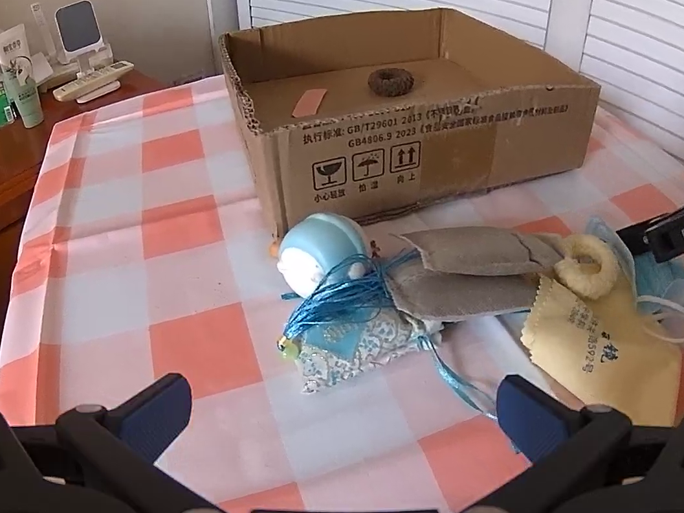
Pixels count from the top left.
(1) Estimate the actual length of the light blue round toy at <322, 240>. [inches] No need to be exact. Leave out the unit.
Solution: 2
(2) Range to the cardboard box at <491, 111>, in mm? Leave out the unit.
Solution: 286
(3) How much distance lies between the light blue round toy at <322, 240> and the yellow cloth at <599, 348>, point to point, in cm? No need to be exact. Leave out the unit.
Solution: 15
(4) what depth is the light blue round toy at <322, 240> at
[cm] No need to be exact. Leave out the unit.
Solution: 24
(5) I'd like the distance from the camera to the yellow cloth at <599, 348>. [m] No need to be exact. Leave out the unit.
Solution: 0.20
